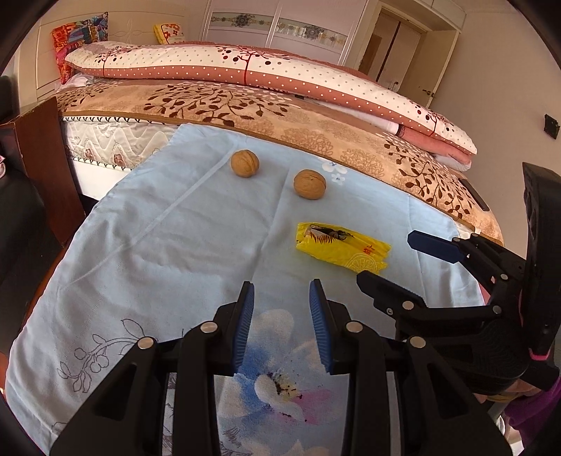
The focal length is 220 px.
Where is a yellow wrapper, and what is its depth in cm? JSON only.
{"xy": [339, 246], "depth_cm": 18.5}
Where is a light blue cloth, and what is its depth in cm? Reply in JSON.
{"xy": [168, 249], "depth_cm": 16.4}
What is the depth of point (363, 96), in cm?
50.1
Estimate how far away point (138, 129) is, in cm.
40.7
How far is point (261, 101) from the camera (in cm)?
45.9
